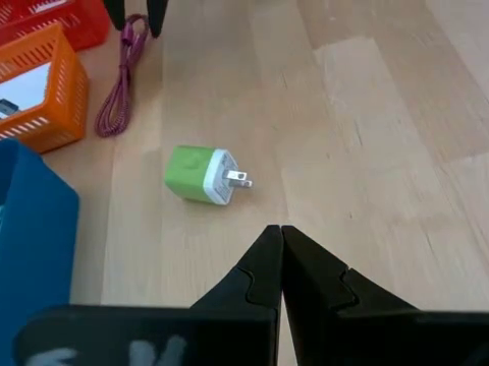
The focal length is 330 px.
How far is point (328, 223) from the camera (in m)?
0.21
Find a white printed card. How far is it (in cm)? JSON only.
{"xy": [6, 95], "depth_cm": 32.6}
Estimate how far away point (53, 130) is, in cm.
29.0
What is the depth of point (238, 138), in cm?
25.8
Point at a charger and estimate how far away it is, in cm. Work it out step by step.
Pixel: (203, 174)
Edges: (166, 166), (252, 183)
Size in the image = sqrt((252 - 166)^2 + (183 - 166)^2) = 88 px
Physical size: about 6.0 cm
Depth = focal length * physical size / size in the image = 330 * 6.0 / 88 = 22.5 cm
